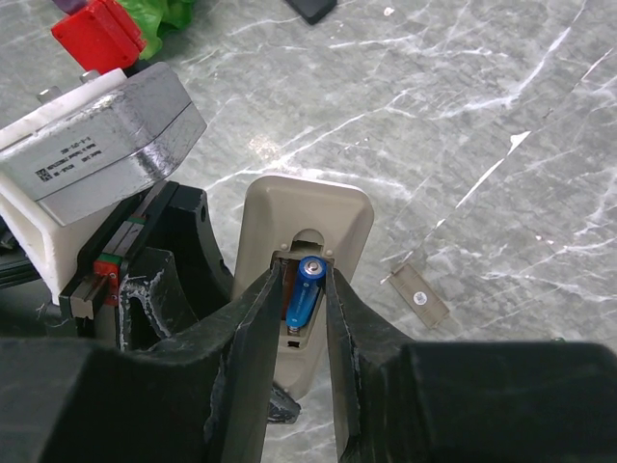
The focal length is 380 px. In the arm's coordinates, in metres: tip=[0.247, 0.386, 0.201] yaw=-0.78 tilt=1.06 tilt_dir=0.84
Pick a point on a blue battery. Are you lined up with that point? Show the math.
Blue battery: at (311, 269)
Spot straight below the gripper: (301, 276)
Offset right in the image ~ 0.004 m
Offset up in the image ~ 0.003 m
Image right, in the arm's axes = (cos(yaw), sin(yaw)) = (cos(-0.78), sin(-0.78)) = (0.711, -0.703)
Image up, in the arm's axes = (-sin(yaw), cos(yaw)) = (0.703, 0.711)
Move = offset right * image right + offset up * image up = 0.004 * (0.711, -0.703) + 0.003 * (0.703, 0.711) = (0.005, -0.001) m
Goal = tip + move = (0.247, 0.386) + (0.005, -0.001) = (0.252, 0.385) m
Distance to move = sqrt(0.005**2 + (-0.001)**2) = 0.005 m
Lined up (within 0.02 m)? 0.005 < 0.02, so yes
